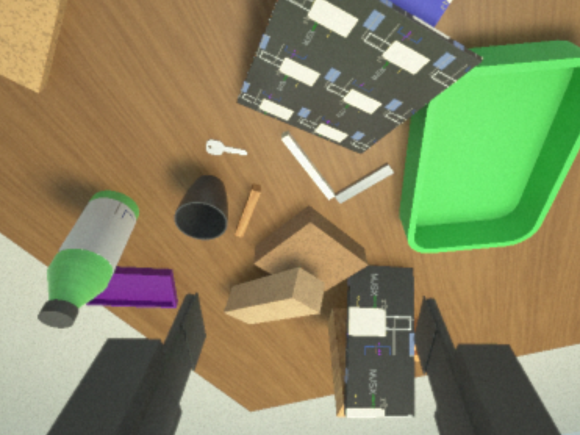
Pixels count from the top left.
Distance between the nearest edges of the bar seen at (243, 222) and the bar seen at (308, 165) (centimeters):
6.3
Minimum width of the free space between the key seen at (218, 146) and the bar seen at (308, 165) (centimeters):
4.6
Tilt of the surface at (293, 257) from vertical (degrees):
90
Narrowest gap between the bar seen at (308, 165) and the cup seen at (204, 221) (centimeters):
9.3
